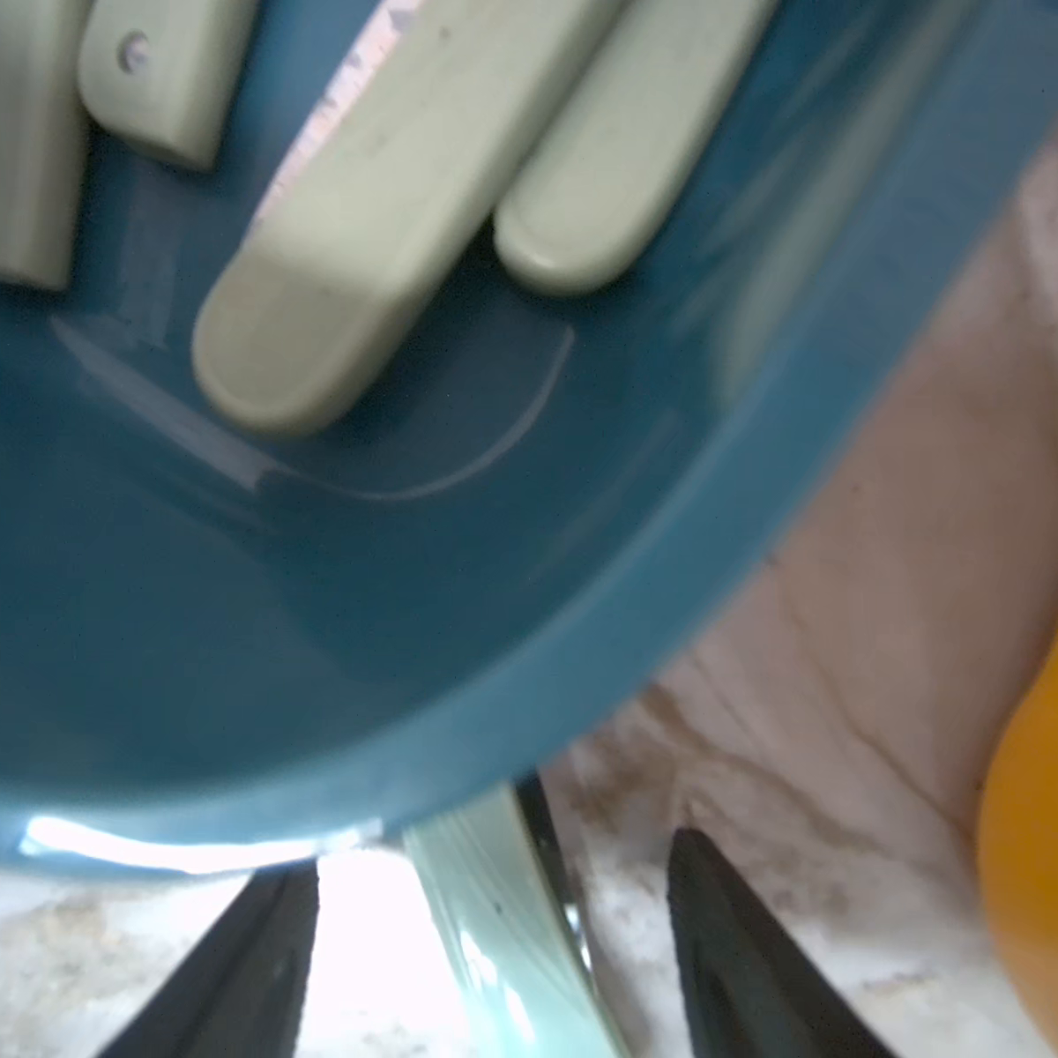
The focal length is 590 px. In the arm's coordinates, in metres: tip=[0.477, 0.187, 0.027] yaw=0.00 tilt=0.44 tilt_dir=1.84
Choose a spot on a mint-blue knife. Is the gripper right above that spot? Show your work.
Mint-blue knife: pixel (486, 924)
Going straight down, the gripper lands at: (500, 859)
Error right in the image ≈ -0.002 m
Error up in the image ≈ -0.011 m
Image right, in the arm's axes = (cos(yaw), sin(yaw)) = (cos(0.00), sin(0.00)) = (1.000, 0.000)
Image up, in the arm's axes = (-sin(yaw), cos(yaw)) = (0.000, 1.000)
Move = error right × image right + error up × image up = -0.002 × (1.000, 0.000) + (-0.011) × (0.000, 1.000) = (-0.002, -0.011) m
New position = tip + move = (0.477, 0.187) + (-0.002, -0.011) = (0.475, 0.176) m
Distance to move = √((-0.002)² + (-0.011)²) = 0.011 m
Lined up (within 0.02 m)? 0.011 < 0.02, so yes
